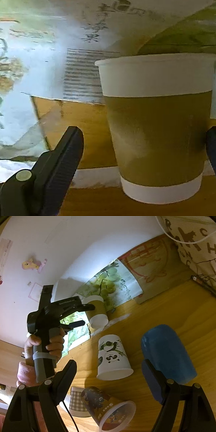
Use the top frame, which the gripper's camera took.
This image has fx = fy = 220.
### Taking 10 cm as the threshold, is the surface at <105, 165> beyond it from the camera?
Yes.

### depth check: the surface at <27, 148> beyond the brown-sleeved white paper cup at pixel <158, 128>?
Yes.

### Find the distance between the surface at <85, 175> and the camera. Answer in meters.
About 0.160 m.

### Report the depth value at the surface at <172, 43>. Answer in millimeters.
About 134 mm.

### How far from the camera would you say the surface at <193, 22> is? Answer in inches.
About 3.6 in.

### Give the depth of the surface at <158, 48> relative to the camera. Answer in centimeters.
About 14.8 cm.

